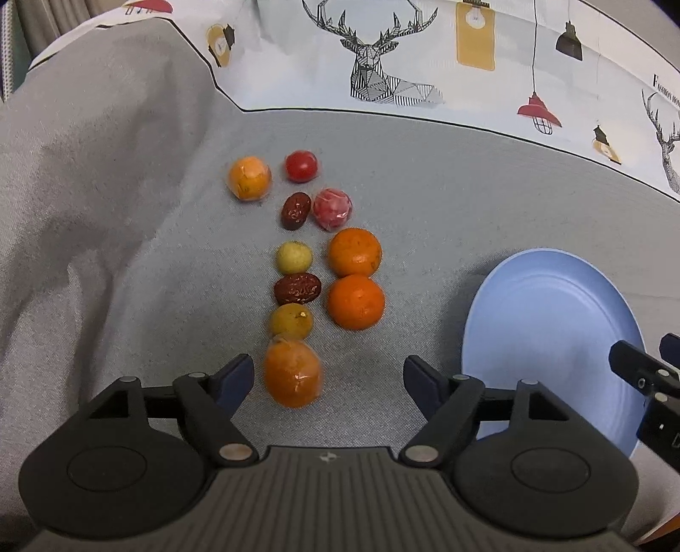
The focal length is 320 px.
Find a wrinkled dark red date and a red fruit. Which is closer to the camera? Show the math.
Wrinkled dark red date: pixel (301, 288), depth ≈ 21.1 cm
Red fruit: pixel (331, 207), depth ≈ 23.4 cm
Comparison: 21.1 < 23.4
Closer: wrinkled dark red date
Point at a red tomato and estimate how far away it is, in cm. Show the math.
Location: (301, 163)
Edge pixels: (285, 166), (318, 166)
Size in the image = 318 − 285 = 33 px
Real size ≈ 2.9 cm
Depth = focal length × real size / size in the image = 320 × 2.9 / 33 = 28.1 cm
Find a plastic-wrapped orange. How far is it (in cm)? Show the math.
Location: (293, 372)
Edge pixels: (264, 371), (322, 371)
Size in the image = 322 − 264 = 58 px
Real size ≈ 3.3 cm
Depth = focal length × real size / size in the image = 320 × 3.3 / 58 = 18.2 cm
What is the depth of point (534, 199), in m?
0.273
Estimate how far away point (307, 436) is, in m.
0.180
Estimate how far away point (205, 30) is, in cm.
24.7
